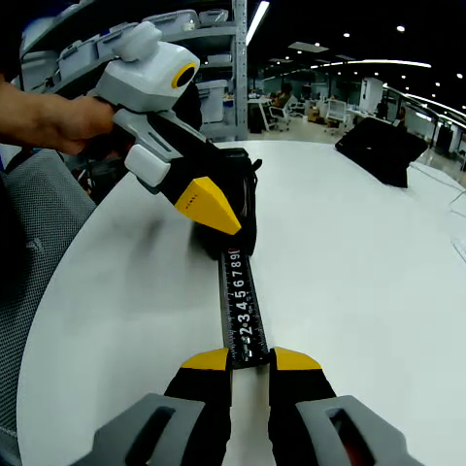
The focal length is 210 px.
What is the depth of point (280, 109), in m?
3.303
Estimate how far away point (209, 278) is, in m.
0.177
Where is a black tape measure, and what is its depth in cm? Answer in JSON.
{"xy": [242, 322], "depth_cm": 12.4}
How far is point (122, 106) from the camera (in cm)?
10.6
